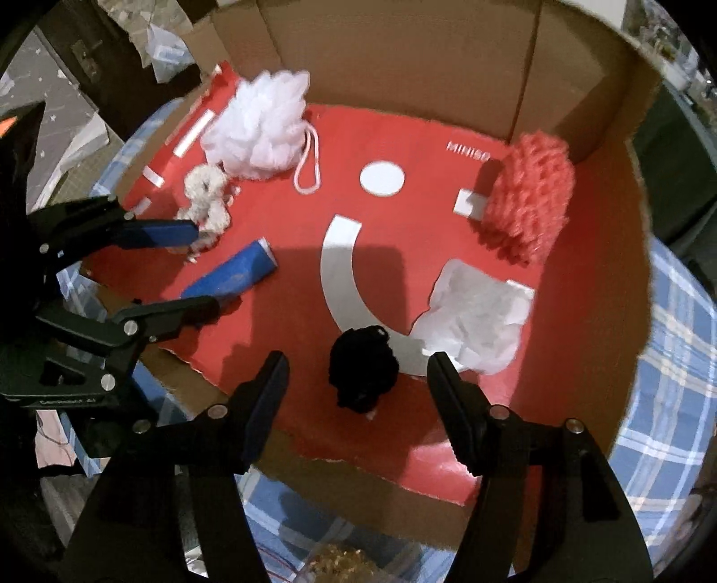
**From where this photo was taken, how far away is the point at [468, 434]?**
The depth is 69 millimeters.

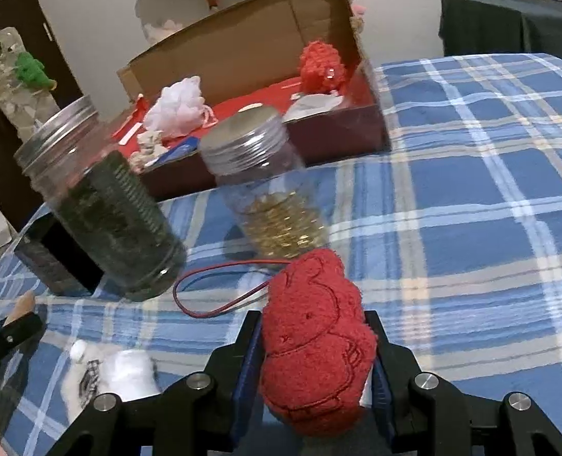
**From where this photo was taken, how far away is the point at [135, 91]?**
The depth is 459 millimeters.

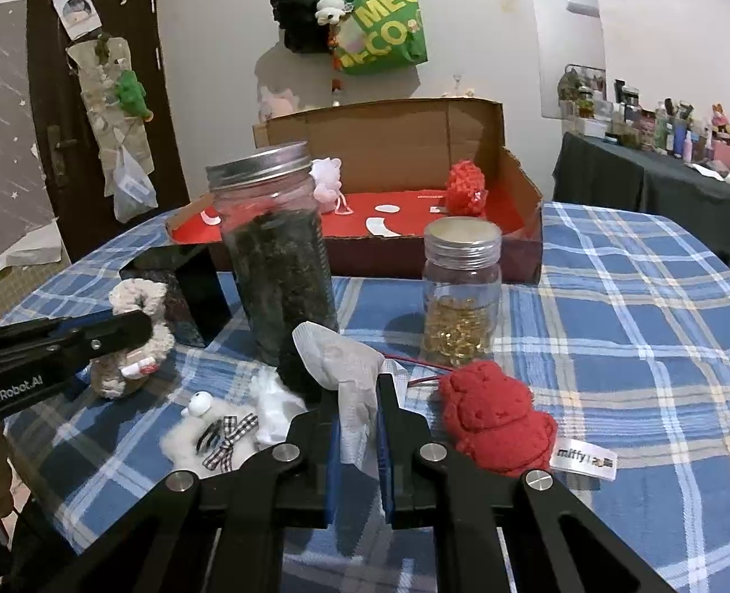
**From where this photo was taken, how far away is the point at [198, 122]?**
The depth is 1443 millimeters.

